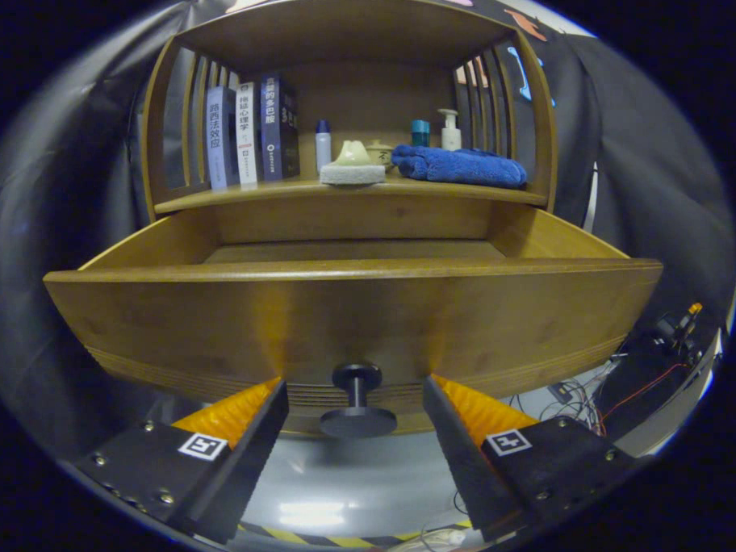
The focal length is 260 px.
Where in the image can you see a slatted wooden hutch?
(353, 29)

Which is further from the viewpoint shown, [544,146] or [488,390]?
[544,146]

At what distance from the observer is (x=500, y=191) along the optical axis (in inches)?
11.52

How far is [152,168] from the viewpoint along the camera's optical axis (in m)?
0.236

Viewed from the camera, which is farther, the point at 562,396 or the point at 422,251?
the point at 562,396

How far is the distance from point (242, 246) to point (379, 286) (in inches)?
15.36

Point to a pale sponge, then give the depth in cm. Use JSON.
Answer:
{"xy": [353, 173], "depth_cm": 25.9}

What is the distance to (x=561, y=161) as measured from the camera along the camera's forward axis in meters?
0.644

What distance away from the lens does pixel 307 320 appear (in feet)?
0.386

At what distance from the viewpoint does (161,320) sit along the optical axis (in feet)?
0.375

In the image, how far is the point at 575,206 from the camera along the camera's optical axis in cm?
74.7

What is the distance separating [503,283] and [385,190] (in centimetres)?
20.3

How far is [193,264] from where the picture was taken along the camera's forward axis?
33.1 cm

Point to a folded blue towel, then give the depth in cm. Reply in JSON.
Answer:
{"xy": [460, 166], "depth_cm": 30.5}

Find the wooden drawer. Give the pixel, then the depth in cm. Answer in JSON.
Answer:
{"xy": [353, 319], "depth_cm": 11.9}

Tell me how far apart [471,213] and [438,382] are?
377 mm

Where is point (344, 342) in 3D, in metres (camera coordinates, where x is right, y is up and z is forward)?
(-0.012, -0.037, 0.126)

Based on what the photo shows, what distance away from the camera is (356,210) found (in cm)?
41.2

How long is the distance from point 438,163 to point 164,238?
36.6cm

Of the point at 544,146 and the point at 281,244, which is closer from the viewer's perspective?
the point at 544,146

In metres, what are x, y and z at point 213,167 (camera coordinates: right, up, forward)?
(-0.284, 0.234, 0.391)
